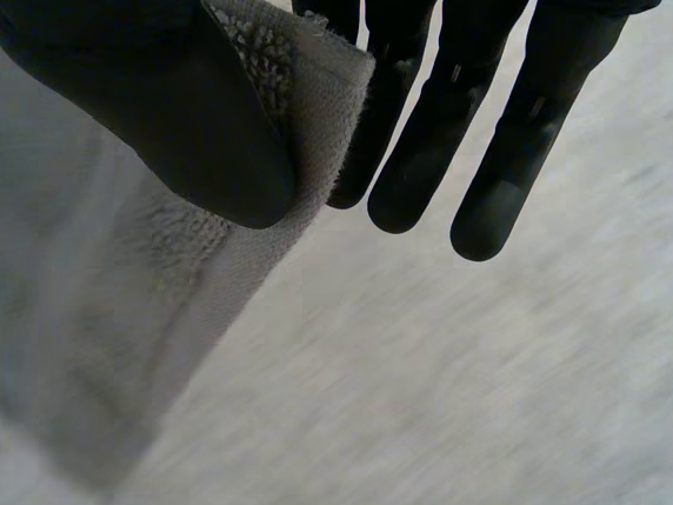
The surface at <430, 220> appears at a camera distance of 55.7 centimeters.
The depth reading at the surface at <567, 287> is 56.1 centimeters.
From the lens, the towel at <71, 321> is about 48.1 centimeters away.
